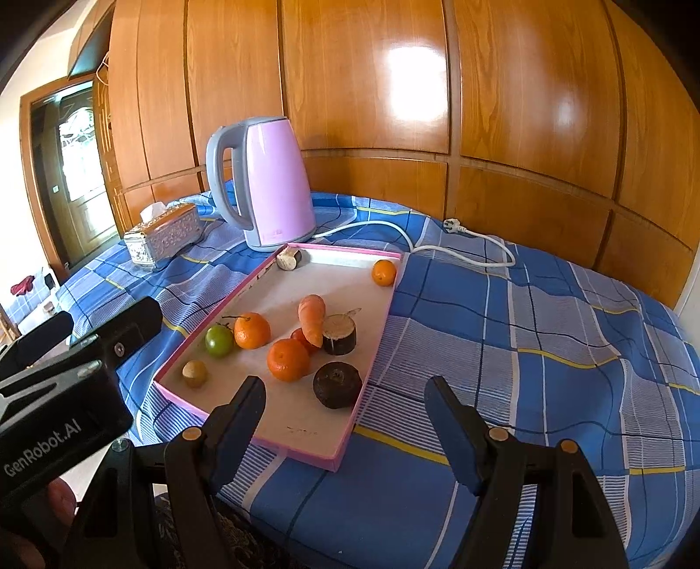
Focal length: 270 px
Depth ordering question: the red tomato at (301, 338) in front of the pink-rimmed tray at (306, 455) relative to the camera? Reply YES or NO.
NO
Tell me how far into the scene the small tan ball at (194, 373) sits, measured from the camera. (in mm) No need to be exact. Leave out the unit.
224
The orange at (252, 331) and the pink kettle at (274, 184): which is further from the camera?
pink kettle
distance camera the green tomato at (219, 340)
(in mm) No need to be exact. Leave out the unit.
255
